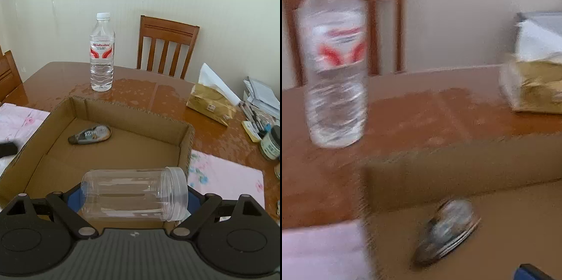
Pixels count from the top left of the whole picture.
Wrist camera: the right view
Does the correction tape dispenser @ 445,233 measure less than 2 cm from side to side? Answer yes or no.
No
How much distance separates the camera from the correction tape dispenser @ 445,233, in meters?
Close to 0.306 m.
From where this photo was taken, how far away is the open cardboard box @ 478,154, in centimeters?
32.8 cm, roughly.
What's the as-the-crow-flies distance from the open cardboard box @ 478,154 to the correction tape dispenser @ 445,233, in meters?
Around 0.078 m.
